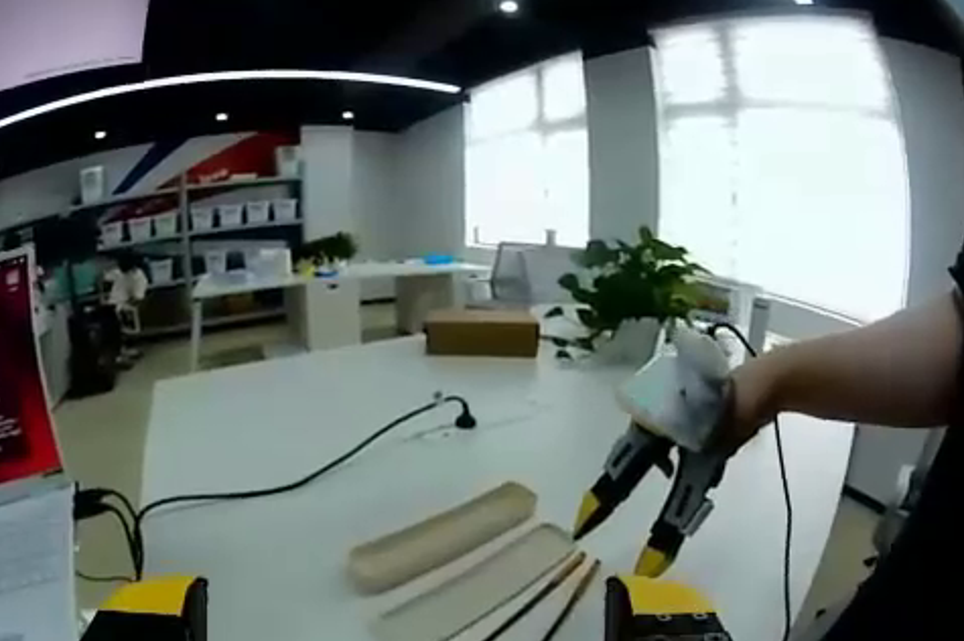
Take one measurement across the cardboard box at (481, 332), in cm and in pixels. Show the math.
Actual size ≈ 30.1 cm
Opposite edges: (424, 331), (538, 334)
Apparent size = √((538 − 424)² + (334 − 331)²) = 114 px
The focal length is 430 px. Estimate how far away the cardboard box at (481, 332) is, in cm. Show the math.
Distance = focal length × actual size ÷ apparent size = 430 × 30.1 ÷ 114 = 113.5 cm
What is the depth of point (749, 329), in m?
1.07
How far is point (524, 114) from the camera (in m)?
3.29
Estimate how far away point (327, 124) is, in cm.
507.9
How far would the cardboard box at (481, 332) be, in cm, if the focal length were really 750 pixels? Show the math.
Distance = focal length × actual size ÷ apparent size = 750 × 30.1 ÷ 114 = 198.0 cm
